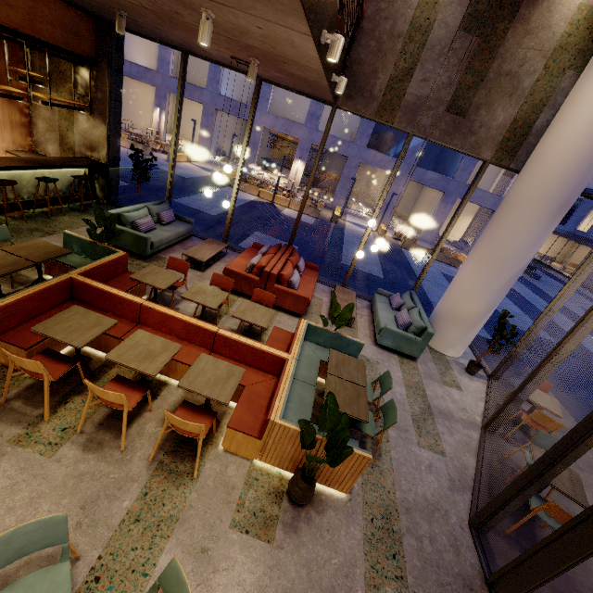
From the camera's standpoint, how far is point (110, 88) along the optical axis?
806cm

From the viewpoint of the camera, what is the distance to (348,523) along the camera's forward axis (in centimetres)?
349

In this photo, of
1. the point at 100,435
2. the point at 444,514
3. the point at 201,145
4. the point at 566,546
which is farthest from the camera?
the point at 201,145

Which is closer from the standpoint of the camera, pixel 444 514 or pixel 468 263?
pixel 444 514

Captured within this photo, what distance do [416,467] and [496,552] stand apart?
1209 mm

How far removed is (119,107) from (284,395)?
9693 mm

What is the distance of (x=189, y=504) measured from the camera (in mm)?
3146

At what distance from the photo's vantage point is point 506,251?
6574 mm

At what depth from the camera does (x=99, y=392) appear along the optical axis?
3.10m

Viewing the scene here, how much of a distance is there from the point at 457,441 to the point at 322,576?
3410 millimetres

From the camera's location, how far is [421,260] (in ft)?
60.0

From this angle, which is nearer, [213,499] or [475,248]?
[213,499]

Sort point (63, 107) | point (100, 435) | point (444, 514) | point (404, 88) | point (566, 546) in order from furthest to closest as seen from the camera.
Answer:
point (63, 107), point (404, 88), point (444, 514), point (100, 435), point (566, 546)

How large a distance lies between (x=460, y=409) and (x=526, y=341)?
245 centimetres

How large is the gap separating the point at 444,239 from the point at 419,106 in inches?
132

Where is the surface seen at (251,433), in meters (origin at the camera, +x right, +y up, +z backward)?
(-0.54, -1.66, -3.60)

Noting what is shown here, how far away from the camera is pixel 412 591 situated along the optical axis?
3.11m

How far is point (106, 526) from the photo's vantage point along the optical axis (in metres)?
2.79

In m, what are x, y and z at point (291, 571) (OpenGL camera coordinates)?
(-0.05, -2.72, -2.93)

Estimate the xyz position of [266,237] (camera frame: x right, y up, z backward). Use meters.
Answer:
(-1.30, 2.54, -12.80)

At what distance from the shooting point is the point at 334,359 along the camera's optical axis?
15.8 ft

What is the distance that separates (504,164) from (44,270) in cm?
1037

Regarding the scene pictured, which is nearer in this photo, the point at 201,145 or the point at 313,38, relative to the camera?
the point at 313,38
